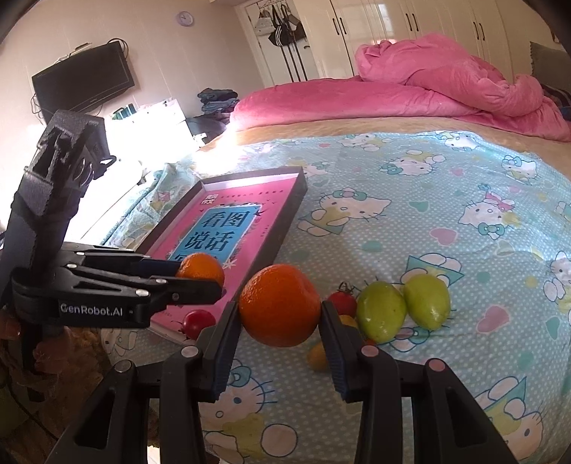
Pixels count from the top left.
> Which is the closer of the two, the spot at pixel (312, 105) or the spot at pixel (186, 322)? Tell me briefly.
Should be the spot at pixel (186, 322).
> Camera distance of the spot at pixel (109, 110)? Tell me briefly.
About 116.4 cm.
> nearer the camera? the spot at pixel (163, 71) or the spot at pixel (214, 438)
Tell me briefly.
Closer: the spot at pixel (214, 438)
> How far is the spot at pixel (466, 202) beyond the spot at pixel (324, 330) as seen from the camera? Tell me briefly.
by 15.5 cm
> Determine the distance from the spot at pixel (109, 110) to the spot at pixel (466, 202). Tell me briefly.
About 199.7 cm.
